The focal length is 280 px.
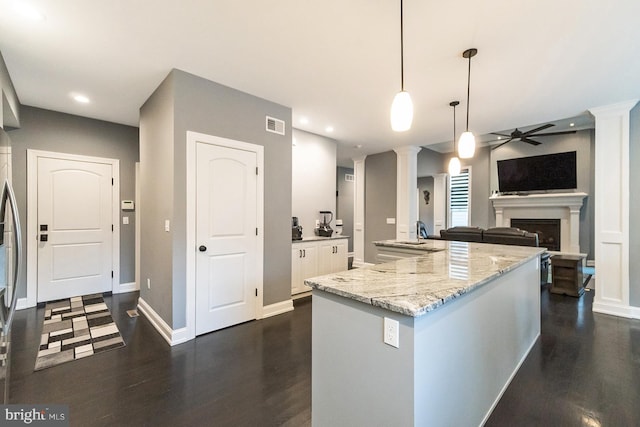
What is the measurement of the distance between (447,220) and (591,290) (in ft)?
13.8

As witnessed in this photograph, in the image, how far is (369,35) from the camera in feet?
7.42

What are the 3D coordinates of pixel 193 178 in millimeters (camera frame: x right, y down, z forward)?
(-1328, -368, 2920)

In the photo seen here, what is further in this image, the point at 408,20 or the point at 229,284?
the point at 229,284

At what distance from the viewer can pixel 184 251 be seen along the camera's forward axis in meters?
2.86

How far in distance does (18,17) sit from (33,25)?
3.6 inches

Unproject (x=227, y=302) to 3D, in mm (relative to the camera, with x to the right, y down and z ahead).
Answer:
(-1064, 1023, 3197)

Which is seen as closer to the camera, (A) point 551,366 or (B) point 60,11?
(B) point 60,11

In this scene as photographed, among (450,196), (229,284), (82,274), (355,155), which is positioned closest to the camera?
(229,284)

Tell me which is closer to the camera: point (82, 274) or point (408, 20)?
point (408, 20)

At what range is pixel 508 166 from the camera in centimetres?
722

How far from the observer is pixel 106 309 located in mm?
3773

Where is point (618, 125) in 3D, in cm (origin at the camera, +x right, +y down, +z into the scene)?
(391, -115, 364)

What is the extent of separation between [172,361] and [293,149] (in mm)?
3382

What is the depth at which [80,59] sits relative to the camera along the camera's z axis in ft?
8.67

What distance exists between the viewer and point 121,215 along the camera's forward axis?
4.56m

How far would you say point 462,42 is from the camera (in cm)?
236

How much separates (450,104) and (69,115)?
5.43 metres

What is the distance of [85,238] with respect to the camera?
4.24m

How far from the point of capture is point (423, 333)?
3.94ft

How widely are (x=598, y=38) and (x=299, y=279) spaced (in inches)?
163

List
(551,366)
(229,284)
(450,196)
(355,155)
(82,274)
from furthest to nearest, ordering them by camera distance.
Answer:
1. (450,196)
2. (355,155)
3. (82,274)
4. (229,284)
5. (551,366)

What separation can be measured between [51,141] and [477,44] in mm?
5413
